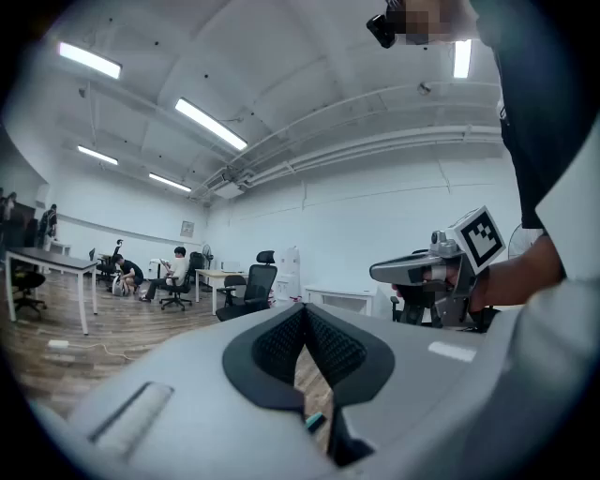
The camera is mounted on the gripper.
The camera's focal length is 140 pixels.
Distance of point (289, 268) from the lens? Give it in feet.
7.7
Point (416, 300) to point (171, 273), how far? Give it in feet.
10.7
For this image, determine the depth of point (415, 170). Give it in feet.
5.7
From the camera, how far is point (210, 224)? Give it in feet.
15.0
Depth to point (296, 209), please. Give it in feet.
9.0
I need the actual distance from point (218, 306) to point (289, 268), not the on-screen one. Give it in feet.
5.8
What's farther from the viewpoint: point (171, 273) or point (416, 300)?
point (171, 273)
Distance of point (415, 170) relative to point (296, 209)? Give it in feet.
7.2
